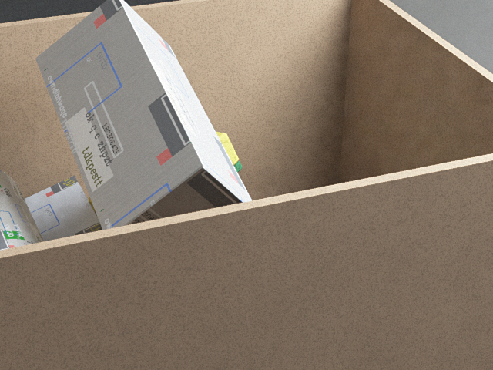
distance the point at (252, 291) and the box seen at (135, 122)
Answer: Approximately 13.3 cm.
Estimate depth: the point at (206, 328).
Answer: Approximately 63.6 cm.
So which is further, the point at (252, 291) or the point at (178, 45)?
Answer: The point at (178, 45).
